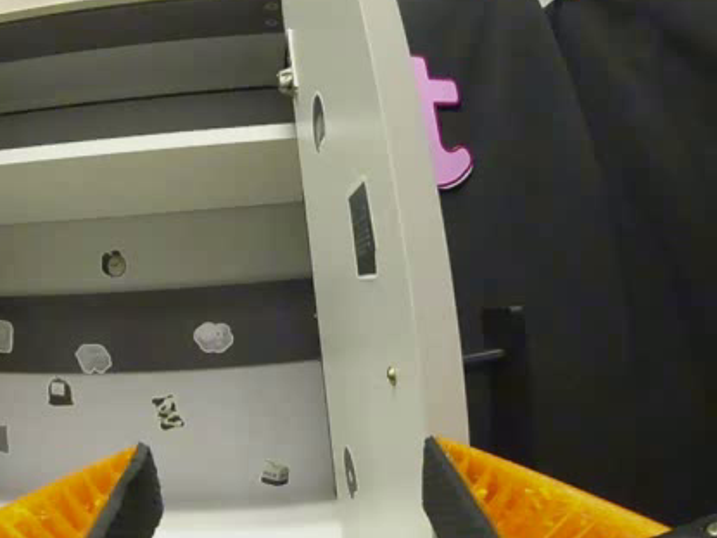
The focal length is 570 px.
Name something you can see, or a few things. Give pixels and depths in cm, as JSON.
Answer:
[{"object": "cabinet shelves", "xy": [69, 175], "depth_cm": 47.1}]

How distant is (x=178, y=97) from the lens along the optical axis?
2.306ft

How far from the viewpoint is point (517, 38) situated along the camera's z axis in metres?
1.122

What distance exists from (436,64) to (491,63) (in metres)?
0.134

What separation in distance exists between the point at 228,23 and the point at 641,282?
911 mm

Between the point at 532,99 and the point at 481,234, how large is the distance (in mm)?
365

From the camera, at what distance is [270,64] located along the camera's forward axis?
63.7 centimetres

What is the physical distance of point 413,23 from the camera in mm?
1083

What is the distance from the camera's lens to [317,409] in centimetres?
74.9

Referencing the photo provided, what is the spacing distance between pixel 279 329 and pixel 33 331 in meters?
0.350

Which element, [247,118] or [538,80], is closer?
[247,118]

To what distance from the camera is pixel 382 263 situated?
0.216 metres

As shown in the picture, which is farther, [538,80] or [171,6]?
[538,80]

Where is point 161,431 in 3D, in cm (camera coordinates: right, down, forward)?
(-26.0, 26.2, 70.1)

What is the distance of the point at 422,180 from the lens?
0.617 ft

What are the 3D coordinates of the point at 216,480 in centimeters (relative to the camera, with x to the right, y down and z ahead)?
(-18.4, 34.0, 70.6)

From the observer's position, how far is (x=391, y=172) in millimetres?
187
